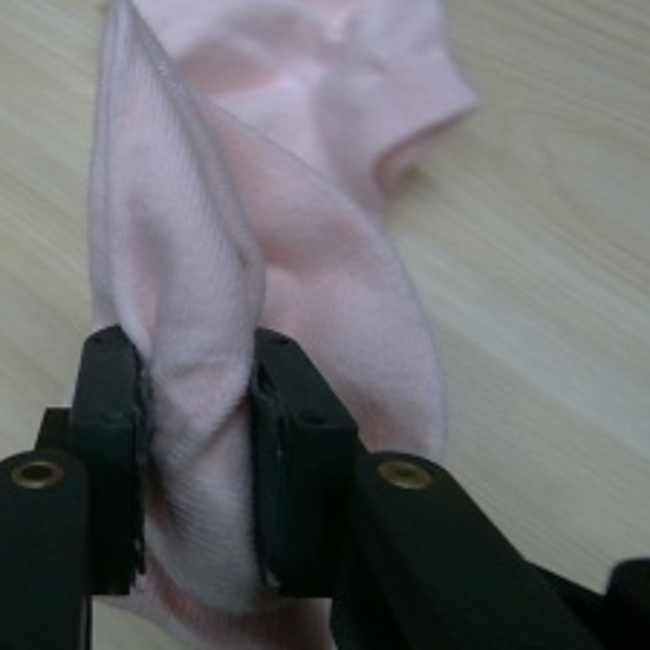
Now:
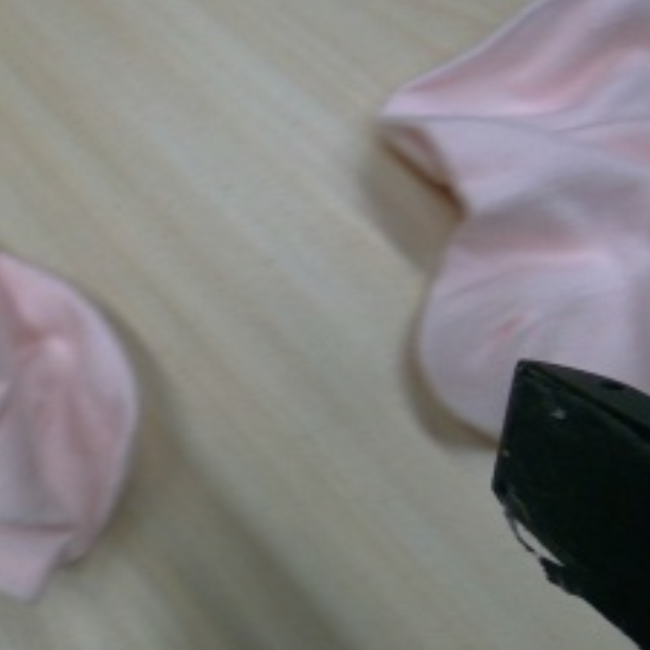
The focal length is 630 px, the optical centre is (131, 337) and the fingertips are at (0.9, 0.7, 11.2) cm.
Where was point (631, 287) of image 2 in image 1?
[311, 99]
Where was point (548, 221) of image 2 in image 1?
[235, 57]
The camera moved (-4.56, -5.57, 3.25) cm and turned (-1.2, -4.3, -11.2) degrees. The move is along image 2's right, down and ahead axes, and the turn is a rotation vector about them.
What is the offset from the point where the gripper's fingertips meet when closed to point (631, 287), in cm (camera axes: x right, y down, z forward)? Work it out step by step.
In image 1: (311, 99)
Lens distortion: small
Without the rotation = (311, 99) rotated by (1.2, 4.3, 11.2) degrees = (411, 123)
Disparity in x = 411 - 631 = -220 px
Pixels from centre = 411 - 131 = 280 px
Depth = (focal length * move right - pixels from centre * move ahead) / disparity = (630 * (-4.56) - 280 * 3.25) / (-220) = (-2872.8 - 910) / (-220) = -3782.8 / (-220) = 17.2 cm
Right of the camera: about 13.8 cm
Down from the camera: about -1.4 cm
From the fingertips = (right, down, depth) - fingertips = (13.8, -1.4, 17.2) - (0.9, 0.7, 11.2) = (12.9, -2.1, 6.0) cm
Would closing now pinch that exact spot? no
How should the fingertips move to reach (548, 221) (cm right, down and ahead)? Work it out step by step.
In image 1: (235, 57)
Lens distortion: small
Without the rotation = (235, 57) rotated by (1.2, 4.3, 11.2) degrees = (341, 67)
Disparity in x = 341 - 548 = -207 px
Pixels from centre = 341 - 131 = 210 px
Depth = (focal length * move right - pixels from centre * move ahead) / disparity = (630 * (-4.56) - 210 * 3.25) / (-207) = (-2872.8 - 682.5) / (-207) = -3555.3 / (-207) = 17.2 cm
Right of the camera = (x - centre x) * depth / focal length = (548 - 131) * 17.2 / 630 = 11.4 cm
Down from the camera = (y - centre y) * depth / focal length = (221 - 337) * 17.2 / 630 = -3.2 cm
From the fingertips = (right, down, depth) - fingertips = (11.4, -3.2, 17.2) - (0.9, 0.7, 11.2) = (10.5, -3.9, 6.0) cm
Would closing now pinch that exact spot? no
